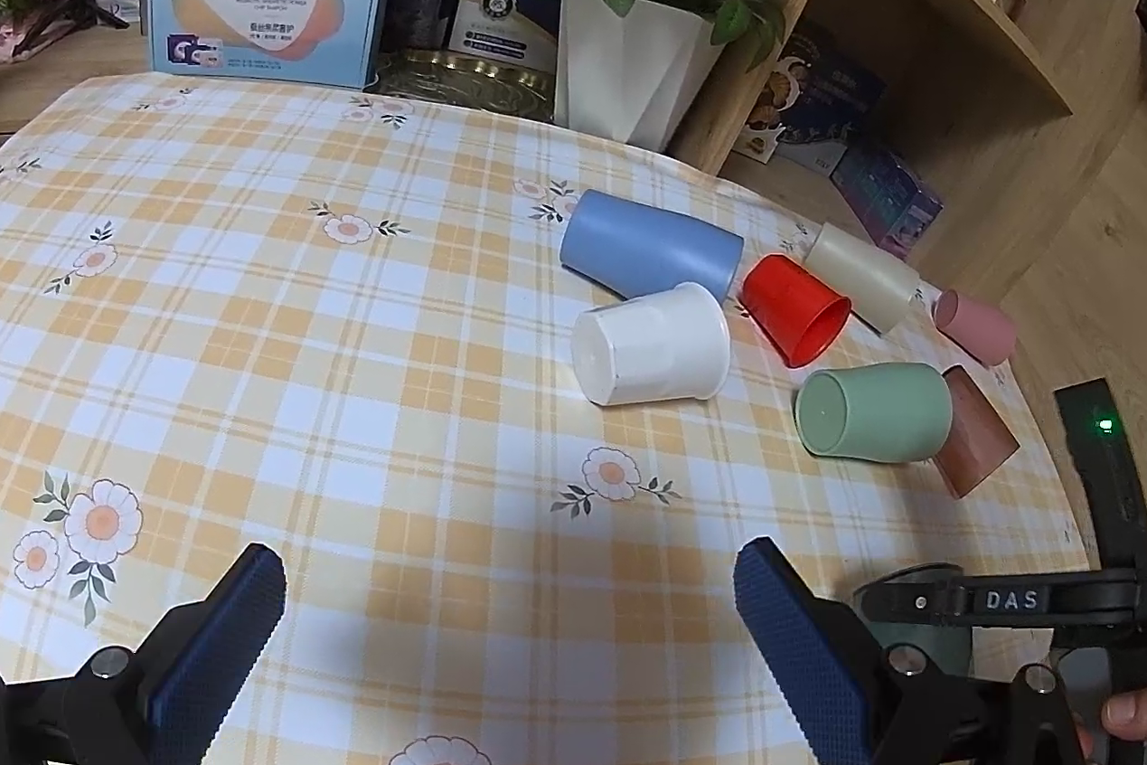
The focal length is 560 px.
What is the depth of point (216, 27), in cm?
45.4
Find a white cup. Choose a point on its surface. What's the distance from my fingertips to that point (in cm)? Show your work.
Where the fingertips would meet: pixel (505, 530), depth ≈ 13.1 cm
White cup: pixel (662, 344), depth ≈ 27.0 cm
Forward = object depth - fingertip depth = 27.0 - 13.1 = 13.9 cm
Right of the fingertips ≈ 7.8 cm
Down from the fingertips ≈ -5.5 cm
Straight-line distance = √(forward² + right² + down²) = √(13.9² + 7.8² + (-5.5)²) = 16.9 cm
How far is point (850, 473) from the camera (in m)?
0.324
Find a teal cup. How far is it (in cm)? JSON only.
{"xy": [883, 410], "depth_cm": 28.9}
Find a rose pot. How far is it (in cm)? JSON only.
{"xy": [627, 75], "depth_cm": 44.3}
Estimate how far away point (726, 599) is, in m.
0.246
